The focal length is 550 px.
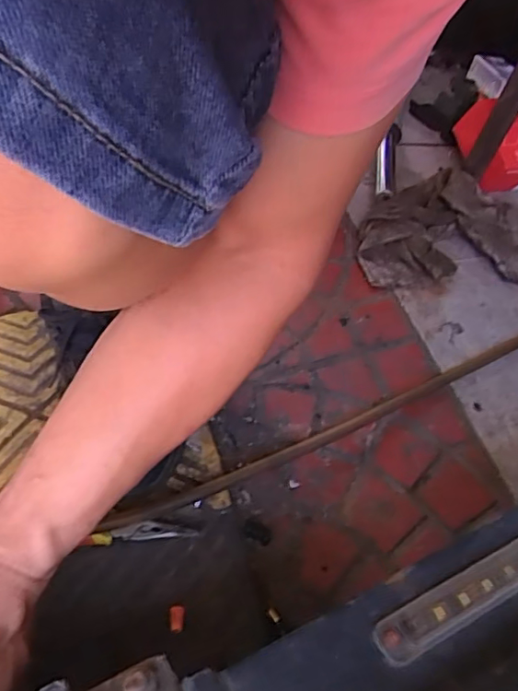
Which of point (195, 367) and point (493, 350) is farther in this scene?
point (493, 350)

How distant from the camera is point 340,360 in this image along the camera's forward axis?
0.58 metres

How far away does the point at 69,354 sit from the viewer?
452 millimetres

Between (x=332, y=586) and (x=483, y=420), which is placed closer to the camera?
(x=332, y=586)

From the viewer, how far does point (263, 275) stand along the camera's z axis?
31.5 centimetres

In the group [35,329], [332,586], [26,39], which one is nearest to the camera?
[26,39]

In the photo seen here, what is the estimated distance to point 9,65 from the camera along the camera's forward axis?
0.340ft

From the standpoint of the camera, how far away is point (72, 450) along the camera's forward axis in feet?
1.07

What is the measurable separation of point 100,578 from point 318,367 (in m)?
0.28

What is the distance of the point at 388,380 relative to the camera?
0.57m

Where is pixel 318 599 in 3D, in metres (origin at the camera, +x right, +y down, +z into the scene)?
(0.048, 0.204, 0.444)

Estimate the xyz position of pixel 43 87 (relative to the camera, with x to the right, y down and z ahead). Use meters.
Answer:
(-0.043, -0.051, 0.108)

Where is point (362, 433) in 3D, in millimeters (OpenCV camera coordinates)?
(101, 86, 538)

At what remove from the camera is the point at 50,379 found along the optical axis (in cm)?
50.8

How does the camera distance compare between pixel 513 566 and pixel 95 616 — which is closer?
pixel 513 566

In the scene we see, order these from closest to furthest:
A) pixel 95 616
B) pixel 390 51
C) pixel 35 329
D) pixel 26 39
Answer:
1. pixel 26 39
2. pixel 390 51
3. pixel 95 616
4. pixel 35 329

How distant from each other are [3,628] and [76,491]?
78 mm

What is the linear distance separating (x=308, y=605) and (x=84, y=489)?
0.22m

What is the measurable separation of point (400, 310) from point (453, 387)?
0.10 metres

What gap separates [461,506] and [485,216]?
40.6cm

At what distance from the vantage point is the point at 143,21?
0.369ft

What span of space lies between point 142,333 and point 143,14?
231mm

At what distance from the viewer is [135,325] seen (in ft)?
1.10
